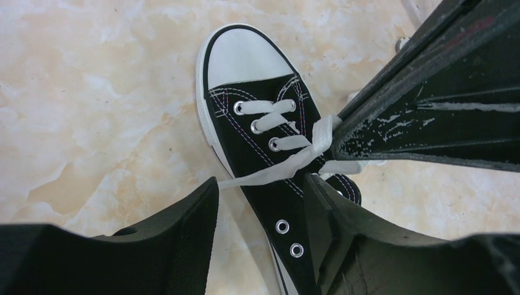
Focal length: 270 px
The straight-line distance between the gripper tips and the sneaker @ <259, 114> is 5.0cm.
